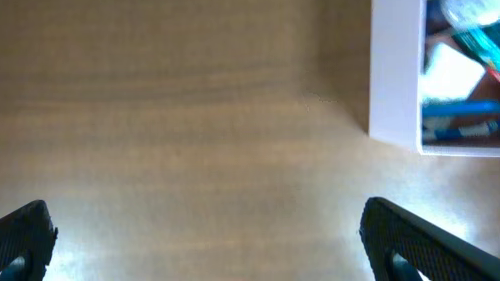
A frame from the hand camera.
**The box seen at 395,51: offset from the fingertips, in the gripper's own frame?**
18.2 centimeters right, then 2.4 centimeters down, then 23.9 centimeters forward

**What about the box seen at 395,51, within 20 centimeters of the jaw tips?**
no

